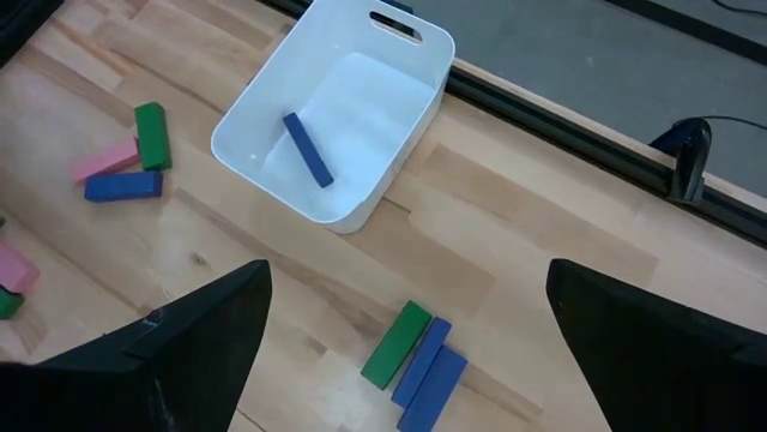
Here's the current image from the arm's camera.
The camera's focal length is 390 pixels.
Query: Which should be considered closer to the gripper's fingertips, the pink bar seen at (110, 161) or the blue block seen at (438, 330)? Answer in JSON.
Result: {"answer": "blue block"}
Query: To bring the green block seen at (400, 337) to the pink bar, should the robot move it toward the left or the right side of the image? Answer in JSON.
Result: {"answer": "left"}
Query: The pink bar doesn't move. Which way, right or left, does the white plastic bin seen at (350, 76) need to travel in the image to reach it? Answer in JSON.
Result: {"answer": "left"}
